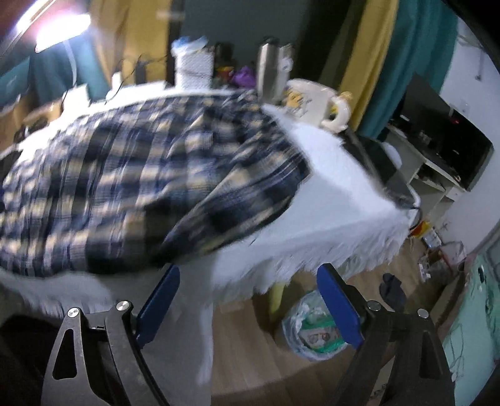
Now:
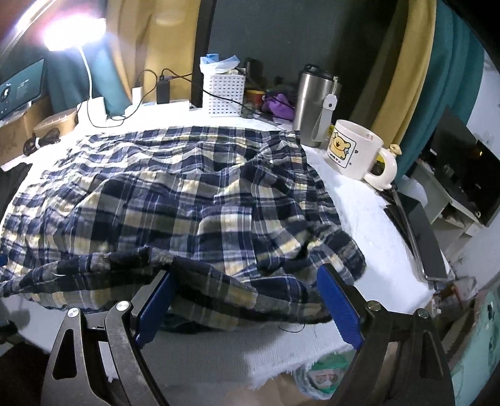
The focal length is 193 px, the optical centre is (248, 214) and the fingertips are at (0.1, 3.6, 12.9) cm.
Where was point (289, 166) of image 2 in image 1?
[246, 112]
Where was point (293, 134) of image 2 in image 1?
[251, 92]
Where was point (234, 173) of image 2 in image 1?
[198, 115]
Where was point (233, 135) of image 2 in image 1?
[201, 99]
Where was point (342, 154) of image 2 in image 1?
[297, 105]
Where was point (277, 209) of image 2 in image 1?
[234, 138]
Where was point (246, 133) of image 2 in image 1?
[212, 97]
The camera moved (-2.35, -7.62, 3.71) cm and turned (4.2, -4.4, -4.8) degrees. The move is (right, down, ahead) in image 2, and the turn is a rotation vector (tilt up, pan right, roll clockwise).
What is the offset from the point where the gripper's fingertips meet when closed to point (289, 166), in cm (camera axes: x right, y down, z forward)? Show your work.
Match in image 1: (246, 112)
Lens distortion: too large to triangulate
Depth by eye ≈ 24.9 cm
Right of the camera ≈ 5.5 cm
Down from the camera ≈ -6.4 cm
Offset = (right, down, depth) − fingertips = (5.5, -6.4, 24.9) − (0.1, 3.6, 12.9) = (5.4, -10.0, 12.0) cm
Between the fingers? no
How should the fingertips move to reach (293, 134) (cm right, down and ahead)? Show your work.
Match in image 1: (251, 92)
Lens distortion: too large to triangulate
Depth by eye ≈ 28.3 cm
Right of the camera ≈ 7.1 cm
Down from the camera ≈ -12.7 cm
Offset = (right, down, depth) − fingertips = (7.1, -12.7, 28.3) − (0.1, 3.6, 12.9) = (7.0, -16.3, 15.4) cm
Between the fingers? no
